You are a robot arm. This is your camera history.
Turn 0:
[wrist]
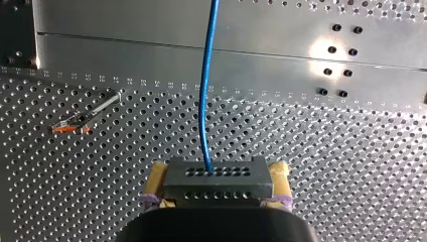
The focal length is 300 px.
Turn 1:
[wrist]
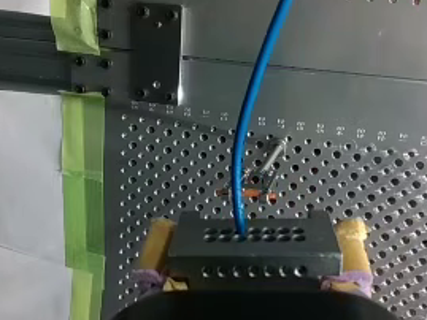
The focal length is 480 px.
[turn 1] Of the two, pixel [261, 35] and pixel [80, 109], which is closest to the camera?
pixel [261, 35]

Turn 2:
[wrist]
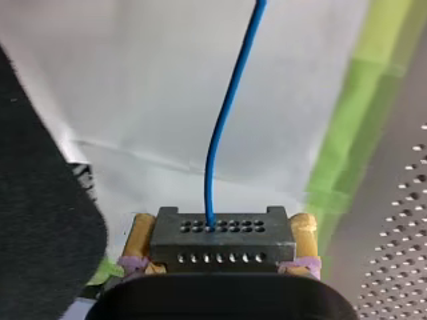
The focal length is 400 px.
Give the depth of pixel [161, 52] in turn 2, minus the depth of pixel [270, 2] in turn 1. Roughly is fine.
-9 centimetres

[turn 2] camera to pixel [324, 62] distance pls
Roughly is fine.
roughly 32 centimetres

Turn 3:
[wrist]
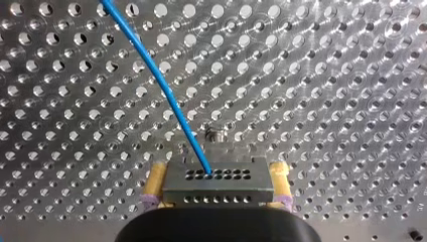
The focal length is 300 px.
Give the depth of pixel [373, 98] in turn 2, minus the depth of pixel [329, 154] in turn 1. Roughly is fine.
-16 centimetres

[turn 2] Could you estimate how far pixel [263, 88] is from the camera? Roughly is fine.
roughly 35 centimetres

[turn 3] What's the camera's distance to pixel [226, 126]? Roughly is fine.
roughly 26 centimetres

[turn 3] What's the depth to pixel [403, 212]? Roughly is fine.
roughly 30 centimetres

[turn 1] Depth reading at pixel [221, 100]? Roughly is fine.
roughly 49 centimetres

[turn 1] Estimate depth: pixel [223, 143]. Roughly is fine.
roughly 51 centimetres

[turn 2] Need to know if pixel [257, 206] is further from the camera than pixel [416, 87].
yes

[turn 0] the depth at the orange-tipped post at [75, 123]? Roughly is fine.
roughly 31 centimetres

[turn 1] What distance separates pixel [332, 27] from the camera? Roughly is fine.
roughly 45 centimetres

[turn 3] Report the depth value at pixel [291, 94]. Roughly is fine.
roughly 24 centimetres

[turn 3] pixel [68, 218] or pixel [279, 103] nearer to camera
pixel [279, 103]

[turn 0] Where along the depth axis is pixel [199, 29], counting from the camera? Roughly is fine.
roughly 42 centimetres

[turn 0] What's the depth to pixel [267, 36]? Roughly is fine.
roughly 43 centimetres

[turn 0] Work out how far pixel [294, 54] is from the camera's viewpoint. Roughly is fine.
roughly 44 centimetres

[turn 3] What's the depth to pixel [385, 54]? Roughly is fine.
roughly 23 centimetres

